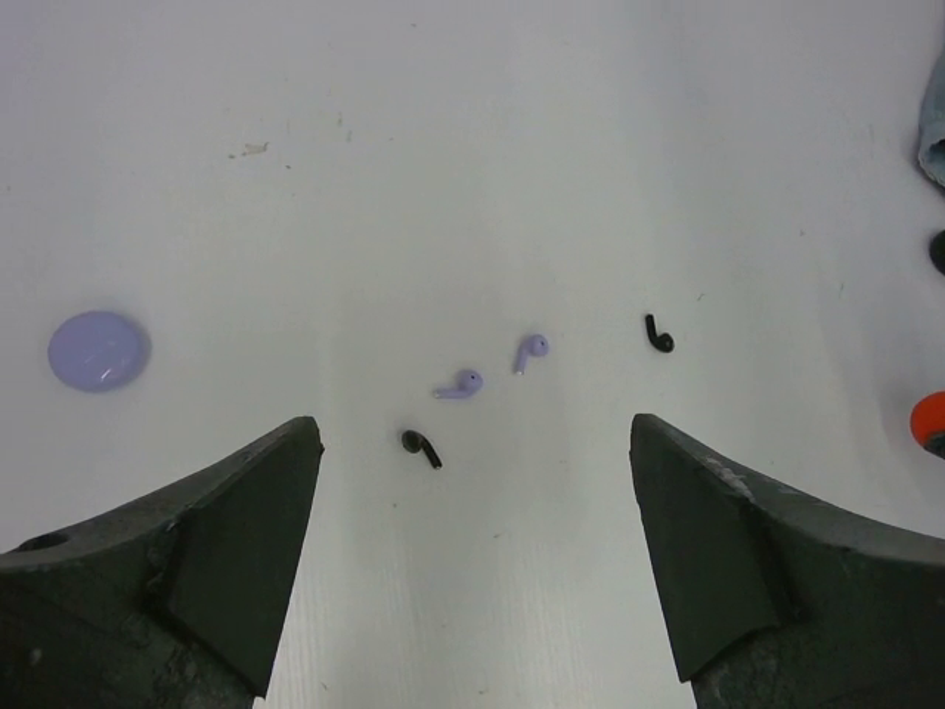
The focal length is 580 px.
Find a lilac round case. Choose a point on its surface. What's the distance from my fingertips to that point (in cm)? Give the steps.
Where the fingertips would meet: at (472, 428), depth ≈ 14.9 cm
Lilac round case: at (98, 350), depth ≈ 33.3 cm
Ahead = object depth - fingertip depth = 33.3 - 14.9 = 18.4 cm
Right of the fingertips ≈ -22.1 cm
Down from the fingertips ≈ -2.1 cm
Distance = √(ahead² + right² + down²) = √(18.4² + (-22.1)² + (-2.1)²) = 28.8 cm
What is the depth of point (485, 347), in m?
0.40
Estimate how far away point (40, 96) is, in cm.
38.5
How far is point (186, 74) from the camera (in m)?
0.41
